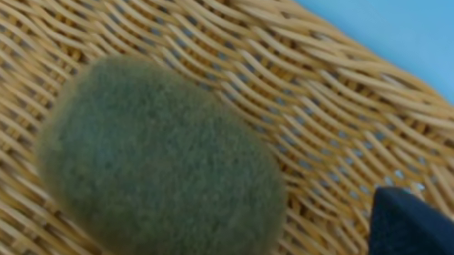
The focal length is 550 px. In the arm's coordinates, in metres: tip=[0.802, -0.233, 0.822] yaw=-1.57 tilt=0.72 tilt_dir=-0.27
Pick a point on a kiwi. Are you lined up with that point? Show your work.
Kiwi: pixel (163, 168)
Where the gripper would land, going straight down: (155, 227)
Gap right in the image ≈ 0.002 m
Gap up in the image ≈ 0.015 m
Image right, in the arm's axes = (cos(yaw), sin(yaw)) = (cos(-1.57), sin(-1.57)) = (0.001, -1.000)
Image up, in the arm's axes = (-sin(yaw), cos(yaw)) = (1.000, 0.001)
Move = gap right × image right + gap up × image up = 0.002 × (0.001, -1.000) + 0.015 × (1.000, 0.001) = (0.015, -0.002) m
New position = tip + move = (0.802, -0.233) + (0.015, -0.002) = (0.817, -0.235) m
Distance to move = √(0.015² + (-0.002)²) = 0.015 m
Lined up (within 0.02 m)? 0.015 < 0.02, so yes
